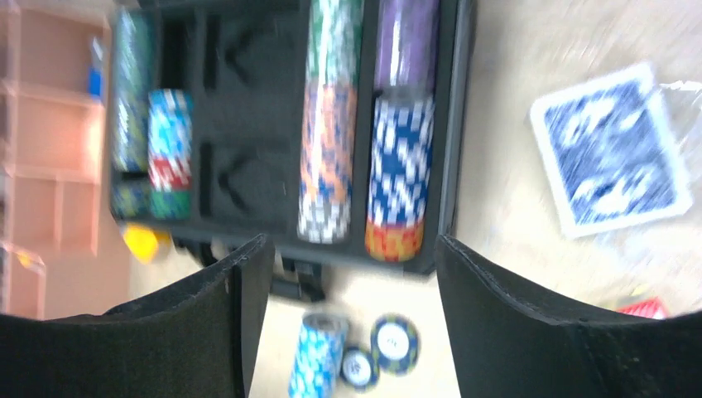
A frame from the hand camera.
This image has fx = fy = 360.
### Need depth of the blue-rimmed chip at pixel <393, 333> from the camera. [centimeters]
~29.6cm

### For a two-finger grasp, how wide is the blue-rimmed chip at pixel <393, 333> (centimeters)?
~4.0cm

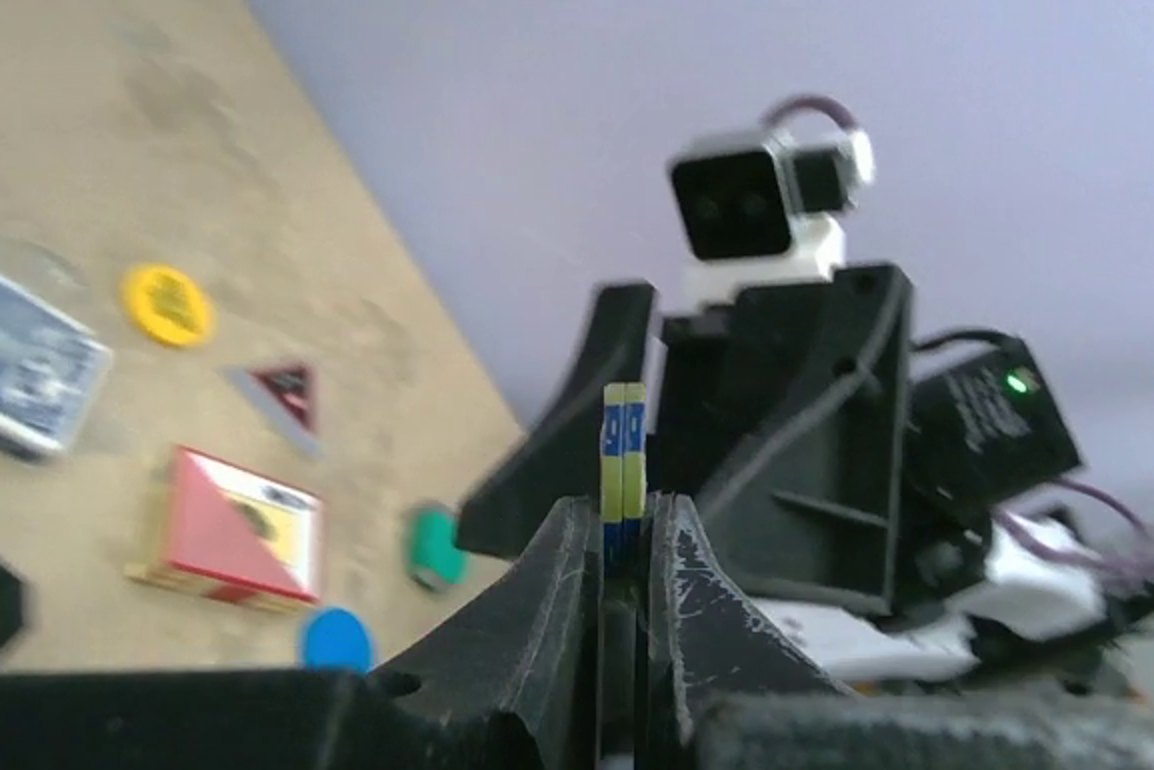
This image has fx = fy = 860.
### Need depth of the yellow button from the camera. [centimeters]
~47.5cm

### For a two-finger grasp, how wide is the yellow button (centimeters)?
~5.1cm

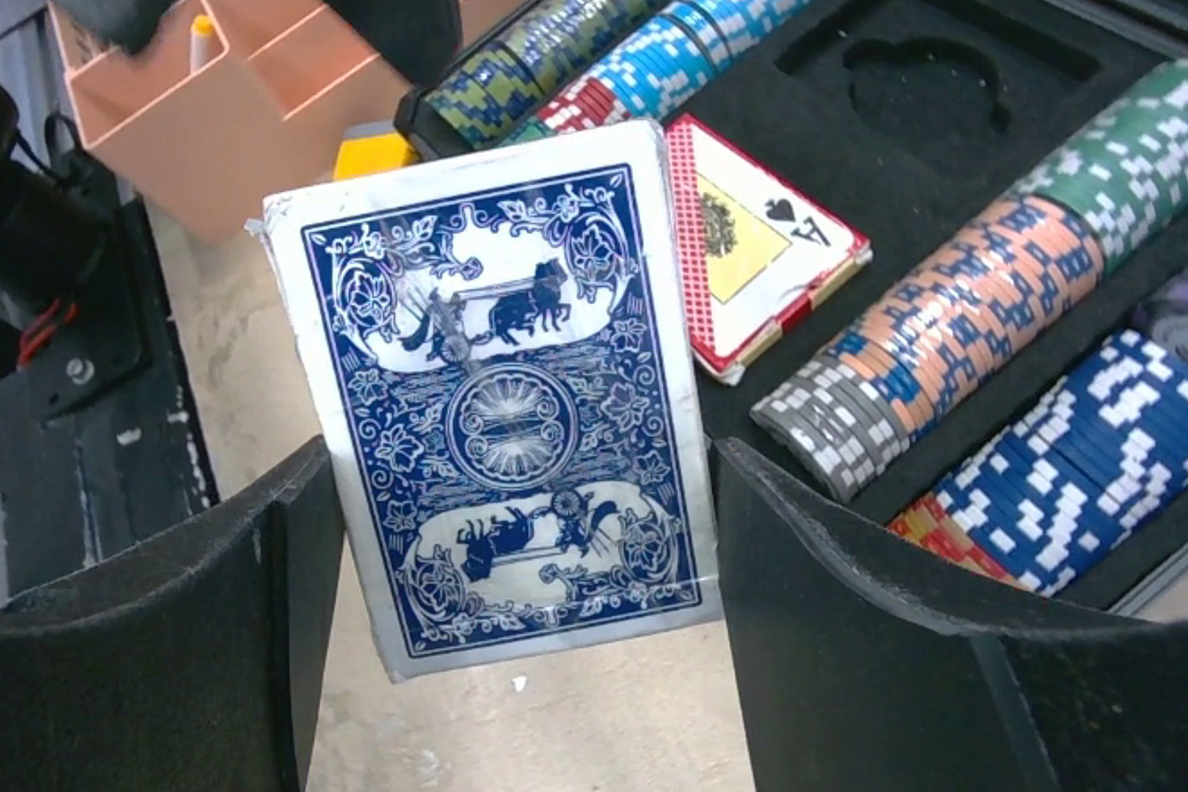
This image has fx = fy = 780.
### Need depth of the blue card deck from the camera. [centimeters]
~12.6cm

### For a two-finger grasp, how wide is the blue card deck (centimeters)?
~6.2cm

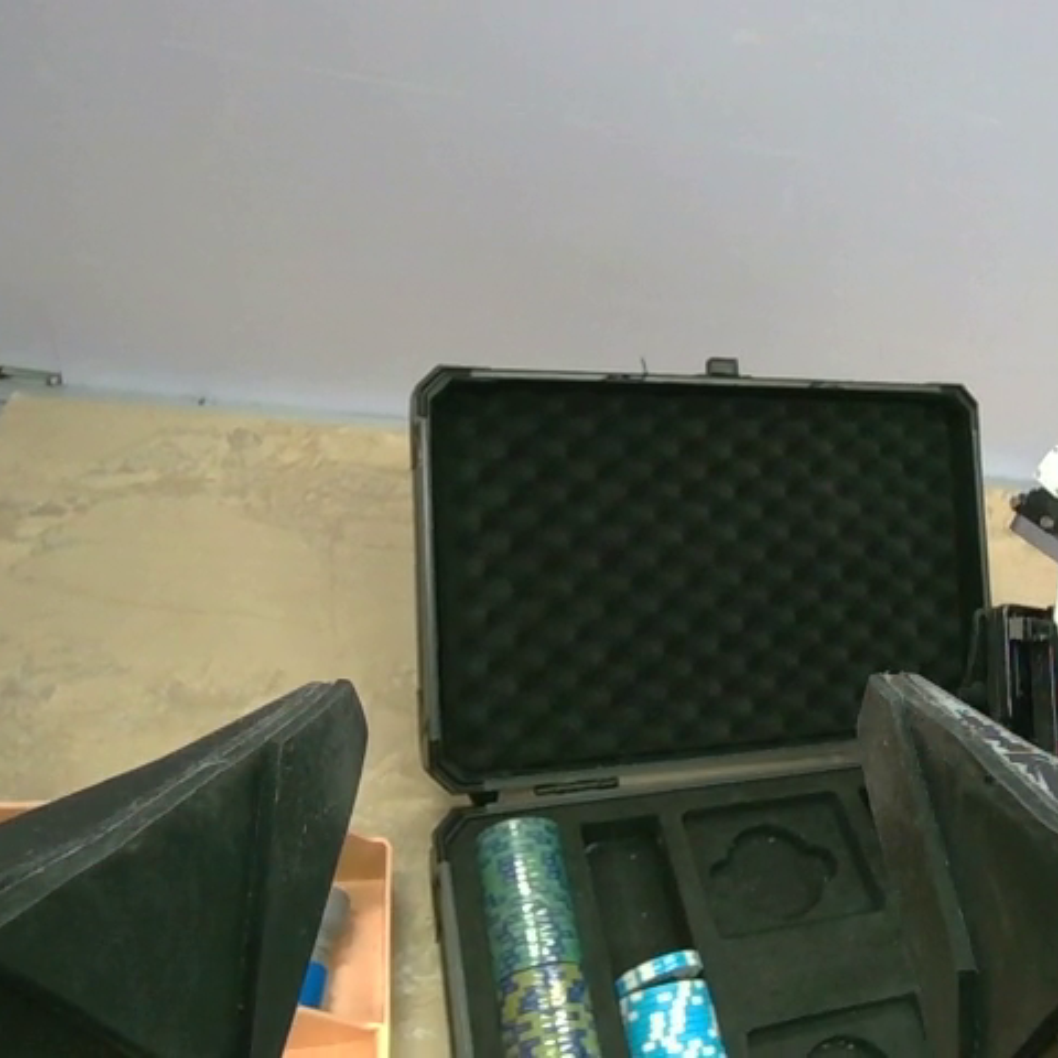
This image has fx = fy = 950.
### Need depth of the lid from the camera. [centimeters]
~52.7cm

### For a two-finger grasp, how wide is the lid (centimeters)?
~20.8cm

